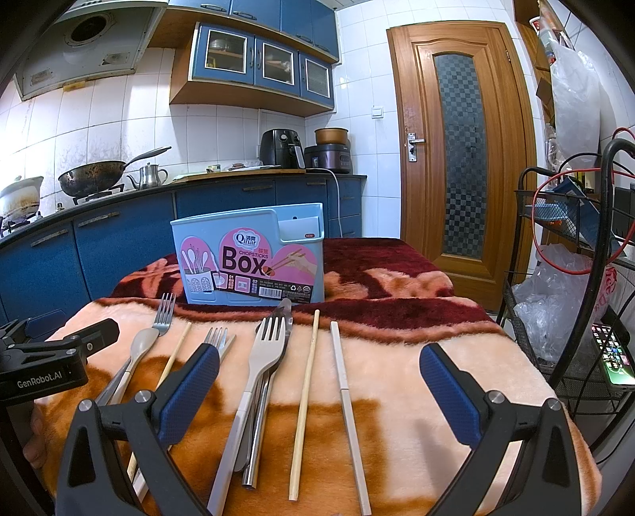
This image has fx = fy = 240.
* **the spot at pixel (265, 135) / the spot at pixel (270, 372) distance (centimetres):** 143.0
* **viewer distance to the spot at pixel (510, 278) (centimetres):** 48.2
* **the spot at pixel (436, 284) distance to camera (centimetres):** 31.9
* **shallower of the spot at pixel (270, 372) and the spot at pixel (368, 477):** spot at pixel (368, 477)
